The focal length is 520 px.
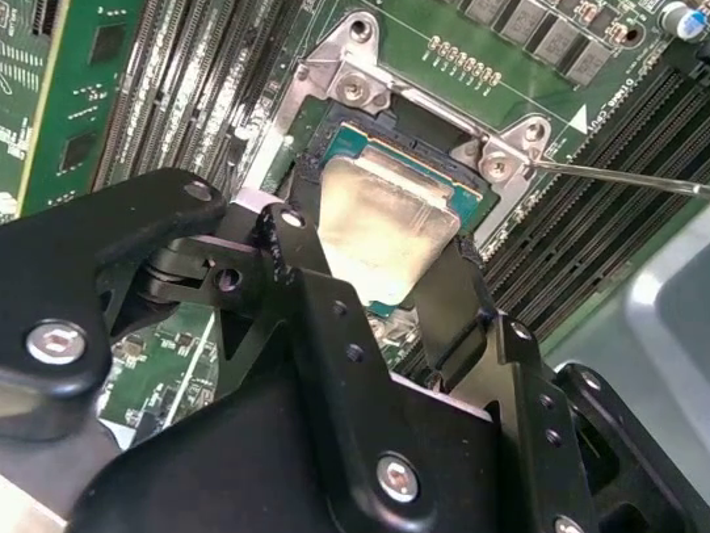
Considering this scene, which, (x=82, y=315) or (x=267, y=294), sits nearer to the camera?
(x=82, y=315)

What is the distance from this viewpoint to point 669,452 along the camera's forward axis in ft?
0.472

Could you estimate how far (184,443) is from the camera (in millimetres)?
60

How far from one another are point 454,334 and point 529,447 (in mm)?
51

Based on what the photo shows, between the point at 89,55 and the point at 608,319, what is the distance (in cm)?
17.4

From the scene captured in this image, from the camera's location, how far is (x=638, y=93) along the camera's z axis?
0.139 m

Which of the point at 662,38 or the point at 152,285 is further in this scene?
the point at 662,38

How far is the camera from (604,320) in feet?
0.598

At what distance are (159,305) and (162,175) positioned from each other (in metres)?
0.026

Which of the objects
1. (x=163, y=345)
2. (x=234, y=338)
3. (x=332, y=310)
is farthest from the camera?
(x=163, y=345)

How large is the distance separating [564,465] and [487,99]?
9.6 centimetres

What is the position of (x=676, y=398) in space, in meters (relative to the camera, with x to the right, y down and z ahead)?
(0.091, 0.037, 0.149)

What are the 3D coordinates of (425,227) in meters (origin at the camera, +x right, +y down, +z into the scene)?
(0.020, -0.011, 0.147)

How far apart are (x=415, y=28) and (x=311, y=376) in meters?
0.096

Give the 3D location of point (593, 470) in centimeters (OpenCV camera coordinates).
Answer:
(4.6, 3.9, 10.1)

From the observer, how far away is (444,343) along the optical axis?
0.434ft

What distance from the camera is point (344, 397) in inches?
2.74

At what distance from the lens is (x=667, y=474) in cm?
9.5

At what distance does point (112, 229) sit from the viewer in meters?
0.082

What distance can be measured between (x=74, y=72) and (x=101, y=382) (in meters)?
0.080

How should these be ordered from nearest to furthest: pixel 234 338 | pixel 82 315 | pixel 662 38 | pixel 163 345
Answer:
pixel 82 315 < pixel 234 338 < pixel 662 38 < pixel 163 345

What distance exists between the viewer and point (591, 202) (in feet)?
0.517

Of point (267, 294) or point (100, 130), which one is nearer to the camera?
point (267, 294)
